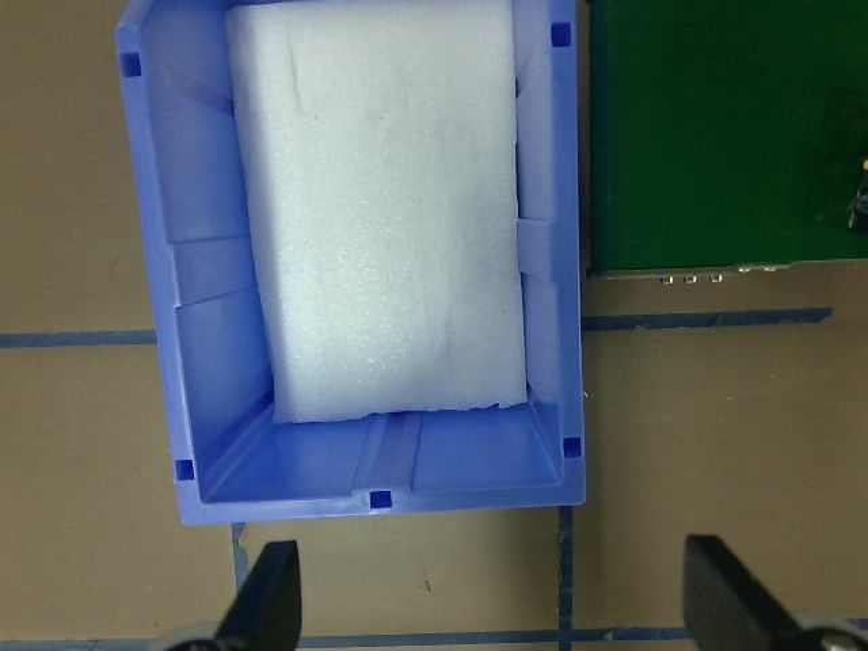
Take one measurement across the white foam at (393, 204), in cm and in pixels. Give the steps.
Real span ~ 16.6 cm
Edge pixels: (249, 215), (514, 196)
Span in pixels = sqrt((514 - 249)**2 + (215 - 196)**2) = 266 px
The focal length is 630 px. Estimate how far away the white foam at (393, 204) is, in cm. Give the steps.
Depth = focal length * real span / span in pixels = 630 * 16.6 / 266 = 39.3 cm
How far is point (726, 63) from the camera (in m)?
0.344
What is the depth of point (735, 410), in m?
0.451
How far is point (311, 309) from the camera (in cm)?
40.8
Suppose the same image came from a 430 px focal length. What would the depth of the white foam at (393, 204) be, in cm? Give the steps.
Depth = focal length * real span / span in pixels = 430 * 16.6 / 266 = 26.8 cm
